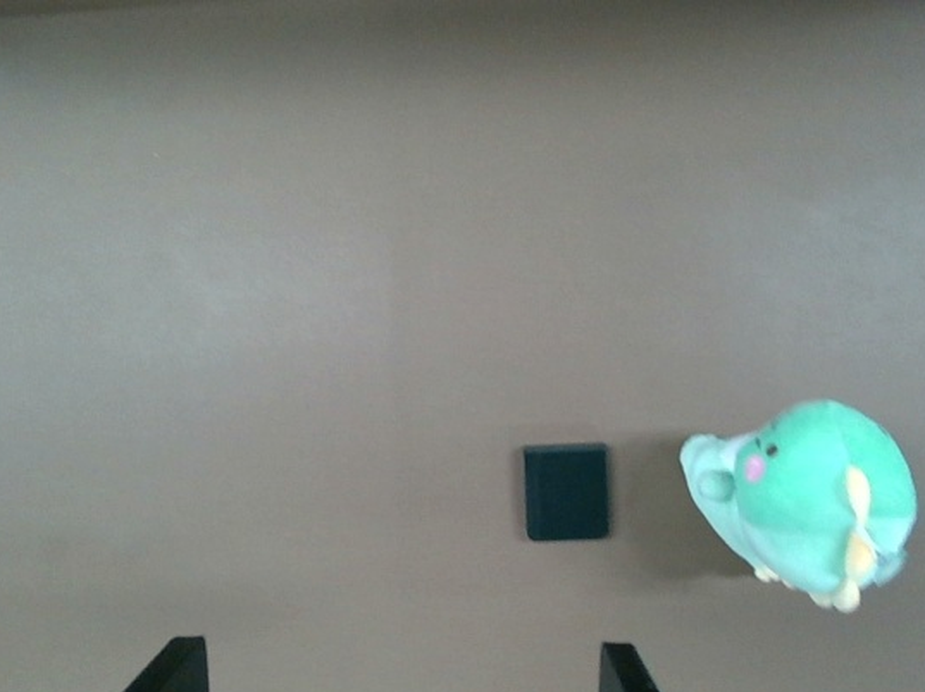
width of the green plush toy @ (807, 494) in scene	14.2 cm
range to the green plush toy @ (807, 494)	40.6 cm
